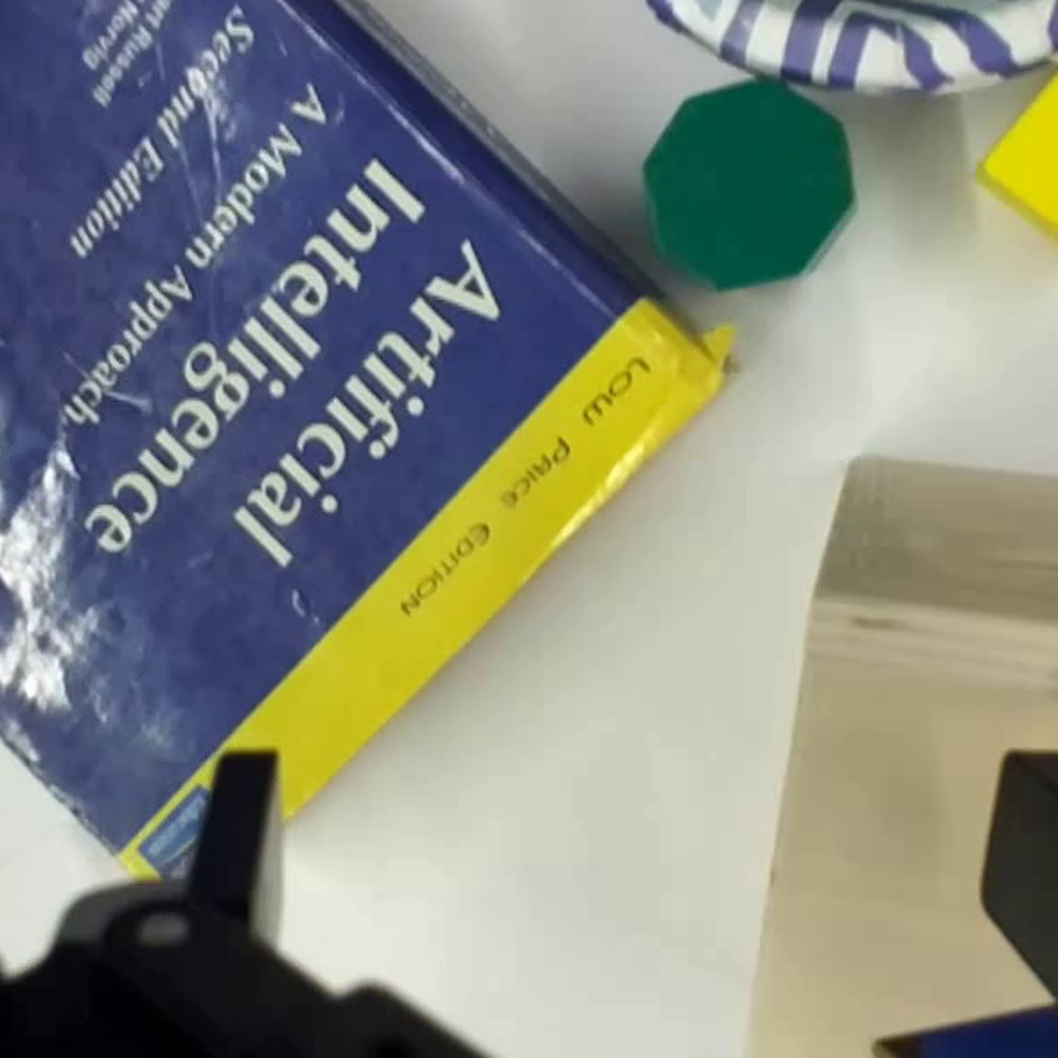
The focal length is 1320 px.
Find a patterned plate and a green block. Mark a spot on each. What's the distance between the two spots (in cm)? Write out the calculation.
Patterned plate: at (951, 56), depth ≈ 24.0 cm
Green block: at (751, 155), depth ≈ 25.2 cm
Gap in the image plane ≈ 3.6 cm
Depth gap = 25.2 - 24.0 = 1.2 cm
Straight-line distance = √(gap in the image plane² + depth gap²) = √(3.6² + 1.2²) = 3.8 cm
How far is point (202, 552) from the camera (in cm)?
31.3
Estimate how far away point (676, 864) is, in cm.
33.1
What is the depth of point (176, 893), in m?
0.123
